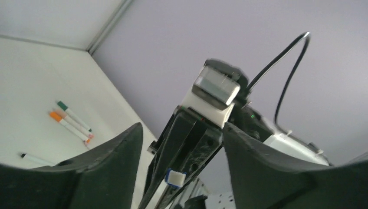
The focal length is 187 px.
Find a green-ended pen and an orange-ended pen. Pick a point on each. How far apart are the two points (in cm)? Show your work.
Green-ended pen: pixel (73, 116), depth ≈ 53.5 cm
Orange-ended pen: pixel (69, 127), depth ≈ 50.2 cm
Gap across the image ≈ 3.0 cm
Depth gap = 53.5 − 50.2 = 3.3 cm
Distance = √(gap across the image² + depth gap²) = √(3.0² + 3.3²) = 4.5 cm
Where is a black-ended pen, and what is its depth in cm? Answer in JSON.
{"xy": [37, 159], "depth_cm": 39.3}
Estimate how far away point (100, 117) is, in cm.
62.8
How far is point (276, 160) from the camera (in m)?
0.07
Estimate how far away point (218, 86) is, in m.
0.18
